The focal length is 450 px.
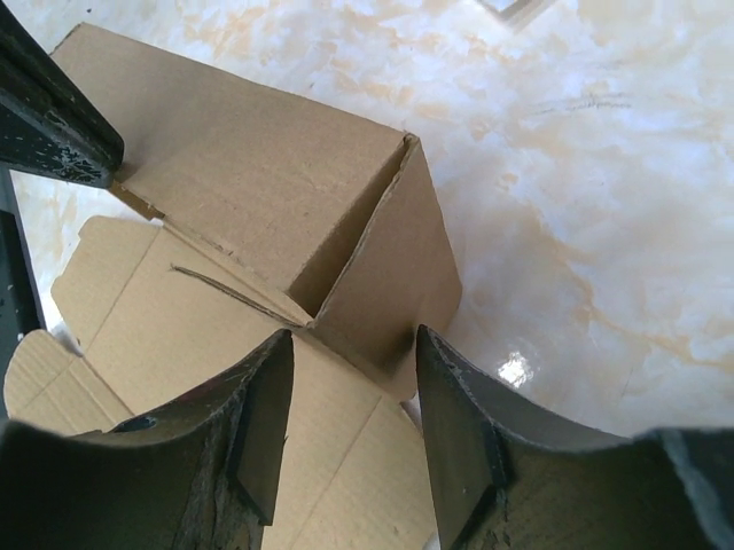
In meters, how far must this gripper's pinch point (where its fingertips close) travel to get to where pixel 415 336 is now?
0.021

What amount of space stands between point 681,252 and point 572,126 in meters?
0.066

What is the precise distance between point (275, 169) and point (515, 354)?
11.2 cm

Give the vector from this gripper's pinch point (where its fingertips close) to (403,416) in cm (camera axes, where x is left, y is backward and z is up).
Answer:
(-1.8, -3.0, -3.5)

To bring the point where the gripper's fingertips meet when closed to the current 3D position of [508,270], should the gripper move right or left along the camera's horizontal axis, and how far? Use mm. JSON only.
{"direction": "right", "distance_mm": 60}

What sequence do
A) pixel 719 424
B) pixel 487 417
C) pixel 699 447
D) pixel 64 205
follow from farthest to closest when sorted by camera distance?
pixel 64 205, pixel 719 424, pixel 487 417, pixel 699 447

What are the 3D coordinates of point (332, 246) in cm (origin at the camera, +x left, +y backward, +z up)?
(0.8, -10.4, 0.7)

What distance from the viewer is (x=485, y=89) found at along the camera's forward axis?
8.10 inches

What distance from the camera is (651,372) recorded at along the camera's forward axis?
150mm

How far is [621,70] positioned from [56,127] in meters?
0.203

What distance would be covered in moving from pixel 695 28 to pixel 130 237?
30.2cm

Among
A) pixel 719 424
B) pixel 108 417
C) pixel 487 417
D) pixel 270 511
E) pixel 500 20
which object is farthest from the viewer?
pixel 108 417

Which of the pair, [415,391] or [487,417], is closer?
[487,417]

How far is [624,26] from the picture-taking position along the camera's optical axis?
18.8 cm

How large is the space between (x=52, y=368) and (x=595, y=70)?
0.326 metres

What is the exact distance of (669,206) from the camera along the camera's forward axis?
0.532 ft

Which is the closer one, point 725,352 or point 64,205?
point 725,352

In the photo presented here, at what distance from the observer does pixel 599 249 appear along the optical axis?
0.168 meters

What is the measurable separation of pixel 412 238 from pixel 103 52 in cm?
14.2

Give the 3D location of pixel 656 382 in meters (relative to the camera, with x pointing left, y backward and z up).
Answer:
(-0.097, -0.149, -0.035)

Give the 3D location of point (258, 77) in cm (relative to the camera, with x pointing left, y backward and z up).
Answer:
(6.6, -27.1, 12.2)

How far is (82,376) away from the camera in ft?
0.853

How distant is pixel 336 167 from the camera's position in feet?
0.361

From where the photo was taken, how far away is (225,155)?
0.412 ft

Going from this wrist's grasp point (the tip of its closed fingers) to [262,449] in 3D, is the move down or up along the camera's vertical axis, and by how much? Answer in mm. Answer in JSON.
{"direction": "down", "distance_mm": 18}

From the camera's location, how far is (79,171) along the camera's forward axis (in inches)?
5.09

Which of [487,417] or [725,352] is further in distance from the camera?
[725,352]
